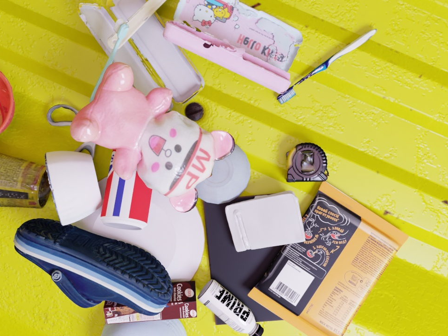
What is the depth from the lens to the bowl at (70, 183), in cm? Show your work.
Opposite edges: (62, 151), (79, 221)
Physical span parallel to the image plane ~ 11.1 cm
Span in the image = sqrt((79 - 62)**2 + (221 - 151)**2) = 72 px
Focal length ~ 430 px
Distance from the camera = focal length * physical span / span in the image = 430 * 11.1 / 72 = 66.3 cm
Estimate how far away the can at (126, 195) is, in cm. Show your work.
Opposite edges: (114, 152), (102, 222)
Physical span parallel to the image plane ~ 11.0 cm
Span in the image = sqrt((114 - 102)**2 + (222 - 152)**2) = 71 px
Distance from the camera = focal length * physical span / span in the image = 430 * 11.0 / 71 = 66.6 cm
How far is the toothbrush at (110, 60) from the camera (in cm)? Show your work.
Opposite edges: (126, 23), (89, 102)
Physical span parallel to the image plane ~ 13.0 cm
Span in the image = sqrt((126 - 89)**2 + (102 - 23)**2) = 87 px
Distance from the camera = focal length * physical span / span in the image = 430 * 13.0 / 87 = 64.3 cm
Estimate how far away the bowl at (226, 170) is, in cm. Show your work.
Opposite edges: (201, 199), (246, 154)
Physical span parallel to the image plane ~ 10.0 cm
Span in the image = sqrt((246 - 201)**2 + (199 - 154)**2) = 64 px
Distance from the camera = focal length * physical span / span in the image = 430 * 10.0 / 64 = 67.2 cm
